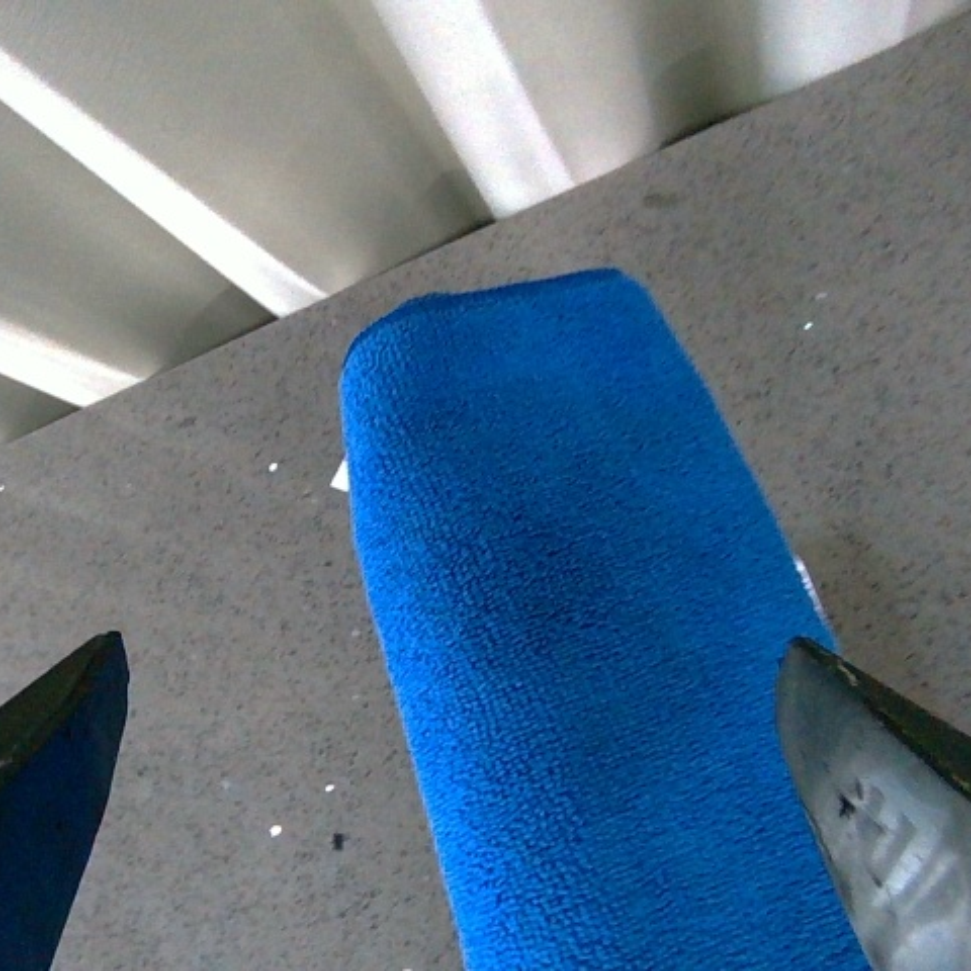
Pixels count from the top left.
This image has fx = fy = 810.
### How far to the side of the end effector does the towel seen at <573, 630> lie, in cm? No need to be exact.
Right: 4 cm.

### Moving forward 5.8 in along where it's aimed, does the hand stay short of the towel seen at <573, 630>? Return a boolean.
False

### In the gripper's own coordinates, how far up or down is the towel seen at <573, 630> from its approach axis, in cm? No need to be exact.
Down: 5 cm.

